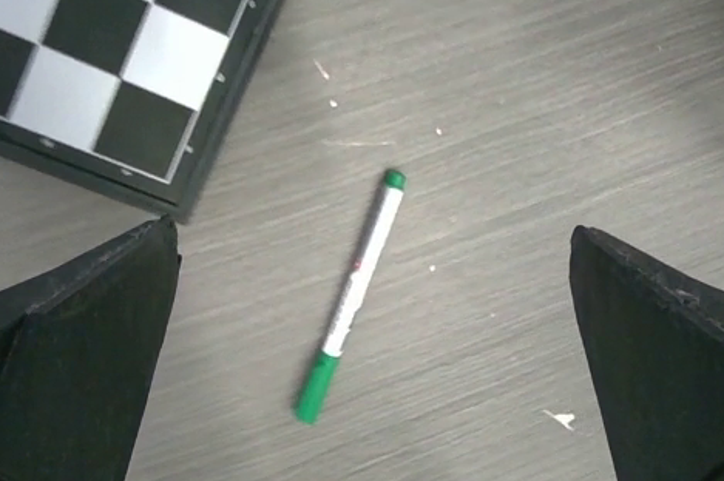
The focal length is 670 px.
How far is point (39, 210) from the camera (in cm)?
31.7
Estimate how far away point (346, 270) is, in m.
0.350
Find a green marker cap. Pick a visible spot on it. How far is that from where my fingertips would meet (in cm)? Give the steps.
Where the fingertips would meet: at (371, 235), depth ~ 14.9 cm
Green marker cap: at (326, 363), depth ~ 35.0 cm
Ahead = object depth - fingertip depth = 35.0 - 14.9 = 20.1 cm
Right of the fingertips ~ -2.7 cm
Down from the fingertips ~ 9.2 cm
Distance = sqrt(ahead**2 + right**2 + down**2) = sqrt(20.1**2 + (-2.7)**2 + 9.2**2) = 22.3 cm
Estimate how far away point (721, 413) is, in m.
0.083
